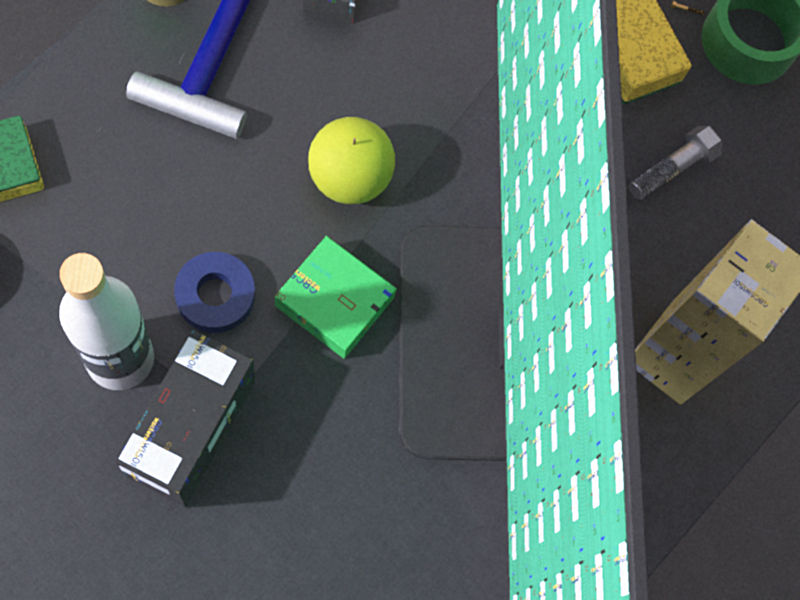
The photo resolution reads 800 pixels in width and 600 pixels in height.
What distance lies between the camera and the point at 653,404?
1.163 m

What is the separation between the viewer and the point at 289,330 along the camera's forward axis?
115.3cm

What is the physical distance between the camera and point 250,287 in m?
1.142

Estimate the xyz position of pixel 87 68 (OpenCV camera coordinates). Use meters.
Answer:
(-0.299, -0.221, 1.215)

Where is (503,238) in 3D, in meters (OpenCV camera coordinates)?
(0.089, -0.053, 1.091)

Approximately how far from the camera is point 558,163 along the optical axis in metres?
0.870

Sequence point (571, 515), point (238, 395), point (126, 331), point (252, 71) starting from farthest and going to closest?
point (252, 71) → point (238, 395) → point (126, 331) → point (571, 515)

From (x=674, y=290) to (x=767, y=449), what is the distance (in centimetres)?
75.9

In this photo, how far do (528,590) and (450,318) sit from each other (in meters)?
0.306

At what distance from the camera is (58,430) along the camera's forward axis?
1.107 meters

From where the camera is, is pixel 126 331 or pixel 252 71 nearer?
pixel 126 331

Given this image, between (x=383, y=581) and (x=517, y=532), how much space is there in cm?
16.5

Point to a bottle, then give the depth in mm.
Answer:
[104,324], 971 mm

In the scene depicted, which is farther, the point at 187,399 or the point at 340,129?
the point at 340,129

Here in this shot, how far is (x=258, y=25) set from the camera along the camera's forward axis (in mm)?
1245

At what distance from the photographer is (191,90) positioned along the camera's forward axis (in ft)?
3.902

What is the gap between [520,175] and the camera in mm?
1017

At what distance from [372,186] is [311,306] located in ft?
0.400
